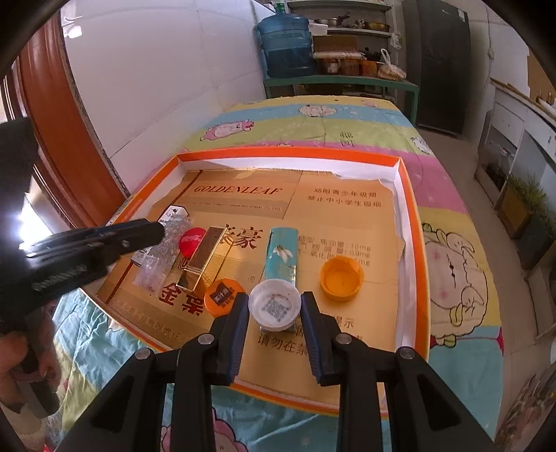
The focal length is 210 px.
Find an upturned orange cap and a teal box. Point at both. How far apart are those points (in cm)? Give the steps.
Upturned orange cap: pixel (342, 278), depth ≈ 14.1 cm
Teal box: pixel (281, 256), depth ≈ 15.2 cm
Offset across the image ≈ 4.5 cm
Depth offset = 15.2 - 14.1 = 1.1 cm
Straight-line distance = √(offset across the image² + depth offset²) = √(4.5² + 1.1²) = 4.6 cm
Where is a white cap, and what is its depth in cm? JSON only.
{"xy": [275, 306], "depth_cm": 11.8}
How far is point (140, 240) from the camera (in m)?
0.13
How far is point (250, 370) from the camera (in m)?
0.12
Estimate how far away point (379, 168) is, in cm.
20.1
